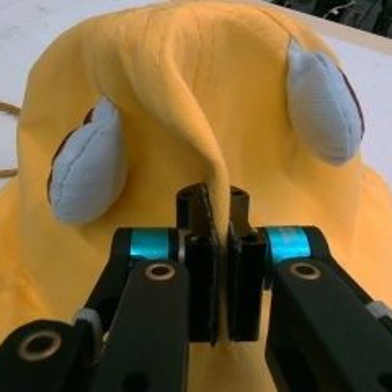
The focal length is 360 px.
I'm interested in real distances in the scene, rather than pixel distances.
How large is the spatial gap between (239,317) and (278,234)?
0.021 metres

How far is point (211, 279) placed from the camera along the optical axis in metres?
0.080

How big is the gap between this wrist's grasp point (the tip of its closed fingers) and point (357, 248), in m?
0.108

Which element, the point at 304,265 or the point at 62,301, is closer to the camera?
the point at 304,265

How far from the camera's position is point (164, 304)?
0.061 m

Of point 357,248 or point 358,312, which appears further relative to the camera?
point 357,248

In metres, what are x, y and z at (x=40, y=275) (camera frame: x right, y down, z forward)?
(-0.073, 0.037, 0.161)

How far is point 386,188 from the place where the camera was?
21.3 centimetres

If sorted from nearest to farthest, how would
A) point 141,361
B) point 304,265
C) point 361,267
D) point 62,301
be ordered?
1. point 141,361
2. point 304,265
3. point 62,301
4. point 361,267

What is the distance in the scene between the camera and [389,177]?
0.221 m

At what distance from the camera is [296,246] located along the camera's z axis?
0.273 ft

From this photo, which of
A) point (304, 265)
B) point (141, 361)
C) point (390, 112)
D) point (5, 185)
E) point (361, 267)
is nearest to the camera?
point (141, 361)

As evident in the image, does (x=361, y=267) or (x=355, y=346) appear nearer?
(x=355, y=346)

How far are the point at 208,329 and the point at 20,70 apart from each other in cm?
28.7

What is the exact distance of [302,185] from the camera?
0.164 m

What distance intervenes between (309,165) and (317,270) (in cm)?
9.5

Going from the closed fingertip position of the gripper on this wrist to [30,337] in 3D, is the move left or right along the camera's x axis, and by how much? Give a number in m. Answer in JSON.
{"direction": "left", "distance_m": 0.027}

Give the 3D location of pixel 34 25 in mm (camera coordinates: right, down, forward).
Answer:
(-160, -169, 340)

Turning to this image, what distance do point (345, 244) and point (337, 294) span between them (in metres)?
0.119

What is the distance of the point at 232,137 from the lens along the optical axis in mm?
146

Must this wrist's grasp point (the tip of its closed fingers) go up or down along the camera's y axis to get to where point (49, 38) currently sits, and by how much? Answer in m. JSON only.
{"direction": "up", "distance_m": 0.155}

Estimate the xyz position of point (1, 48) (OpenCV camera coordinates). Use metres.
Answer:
(-0.178, -0.135, 0.311)

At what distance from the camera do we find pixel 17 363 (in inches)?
1.91

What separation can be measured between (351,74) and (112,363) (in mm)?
307

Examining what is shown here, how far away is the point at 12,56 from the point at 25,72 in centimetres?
3.3

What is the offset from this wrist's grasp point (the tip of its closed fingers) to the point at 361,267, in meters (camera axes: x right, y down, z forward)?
(0.079, 0.028, 0.064)

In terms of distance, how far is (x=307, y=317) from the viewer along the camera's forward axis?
0.195ft
